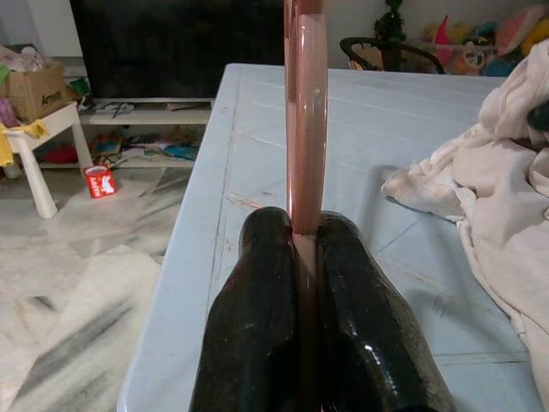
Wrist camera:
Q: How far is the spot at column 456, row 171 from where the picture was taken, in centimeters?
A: 25.8
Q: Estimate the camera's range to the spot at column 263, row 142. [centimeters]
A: 38.3
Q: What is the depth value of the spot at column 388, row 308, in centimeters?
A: 6.1
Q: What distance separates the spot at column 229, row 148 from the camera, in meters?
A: 0.364
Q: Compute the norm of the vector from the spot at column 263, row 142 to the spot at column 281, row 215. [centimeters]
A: 30.6
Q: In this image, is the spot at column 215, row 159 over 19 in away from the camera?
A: No
